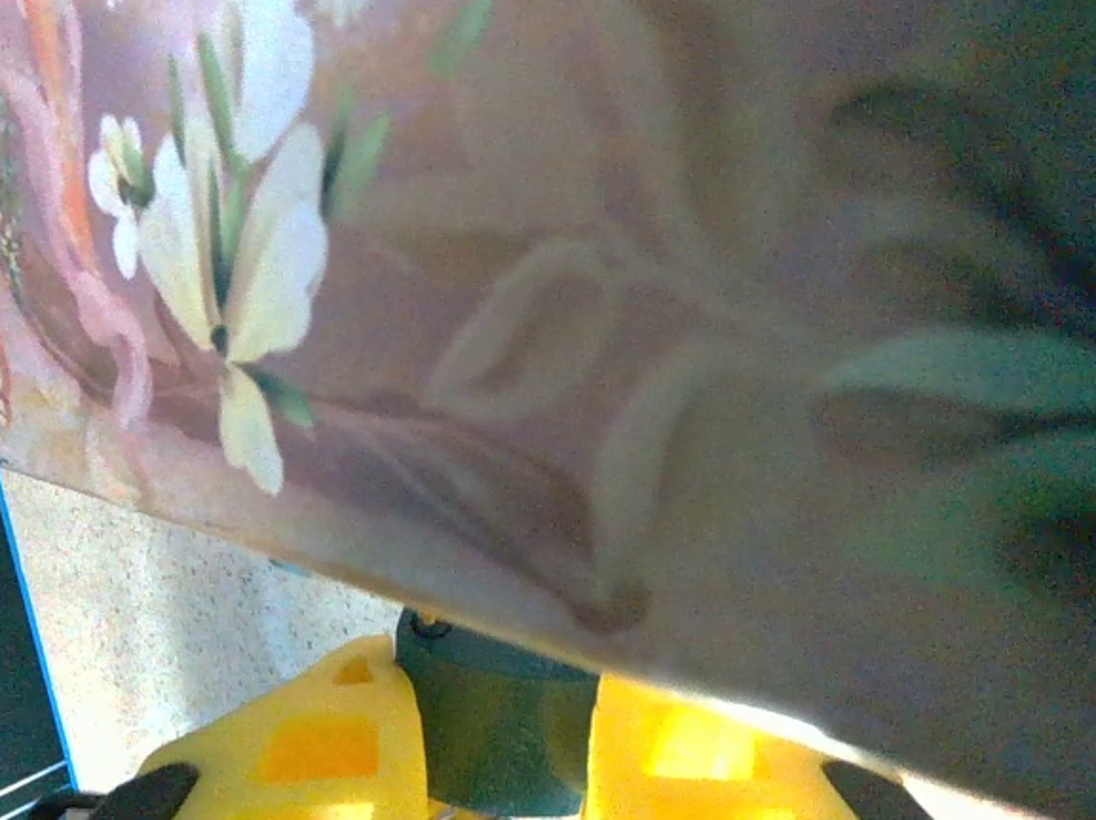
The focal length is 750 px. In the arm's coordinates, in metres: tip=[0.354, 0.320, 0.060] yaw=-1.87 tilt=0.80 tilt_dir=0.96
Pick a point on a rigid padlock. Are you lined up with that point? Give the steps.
Rigid padlock: pixel (489, 737)
Going straight down, the gripper lands at: (696, 546)
Gap right in the picture ≈ 0.018 m (as if seen from straight overhead; perspective puts the point's pixel left of the landing spot)
Gap up in the picture ≈ 0.011 m (as if seen from straight overhead; perspective puts the point's pixel below the landing spot)
Picture right, in the arm's axes = (cos(yaw), sin(yaw)) = (cos(-1.87), sin(-1.87)) = (-0.295, -0.956)
Picture up, in the arm's axes = (-sin(yaw), cos(yaw)) = (0.956, -0.295)
Move = gap right * picture right + gap up * picture up = 0.018 * (-0.295, -0.956) + 0.011 * (0.956, -0.295) = (0.005, -0.020) m
New position = tip + move = (0.354, 0.320) + (0.005, -0.020) = (0.359, 0.300) m
Length of the move = sqrt(0.005^2 + (-0.020)^2) = 0.021 m
Lined up (within 0.02 m)? 0.021 >= 0.02, so no
